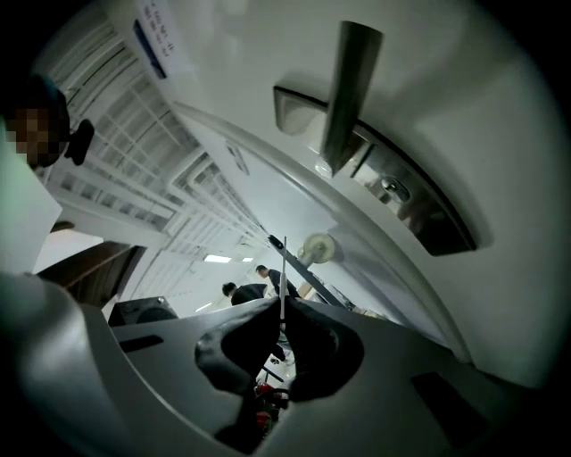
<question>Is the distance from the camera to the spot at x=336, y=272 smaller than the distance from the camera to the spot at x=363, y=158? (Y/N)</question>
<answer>N</answer>
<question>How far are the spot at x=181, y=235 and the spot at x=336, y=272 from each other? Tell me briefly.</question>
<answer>Estimated: 198.4 centimetres.</answer>
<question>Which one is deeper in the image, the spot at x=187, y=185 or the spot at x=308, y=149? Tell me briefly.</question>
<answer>That's the spot at x=187, y=185.</answer>
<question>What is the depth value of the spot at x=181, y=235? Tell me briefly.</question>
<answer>Close to 162.9 centimetres.</answer>
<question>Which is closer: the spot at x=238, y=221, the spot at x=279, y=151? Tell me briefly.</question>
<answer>I'd say the spot at x=279, y=151.</answer>
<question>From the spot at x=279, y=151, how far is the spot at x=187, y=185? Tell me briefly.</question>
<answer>Looks like 145.5 centimetres.</answer>
